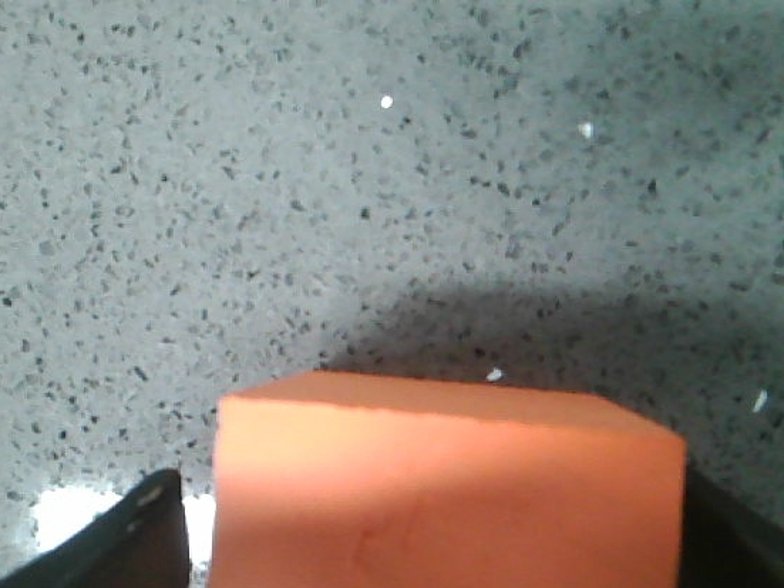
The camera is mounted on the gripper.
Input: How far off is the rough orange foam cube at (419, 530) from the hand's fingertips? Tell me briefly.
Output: My estimate: 0.026 m.
